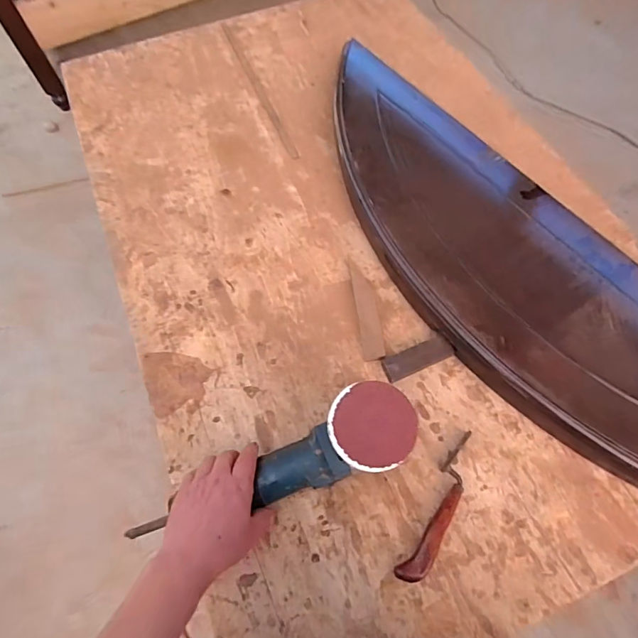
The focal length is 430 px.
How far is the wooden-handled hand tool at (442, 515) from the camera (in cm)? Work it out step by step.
Opposite edges: (471, 432), (403, 581)
Real size across the view ≈ 19.8 cm
Apparent size = √((471 - 403)² + (581 - 432)²) = 164 px
Distance = focal length · real size / apparent size = 430 · 19.8 / 164 = 51.9 cm
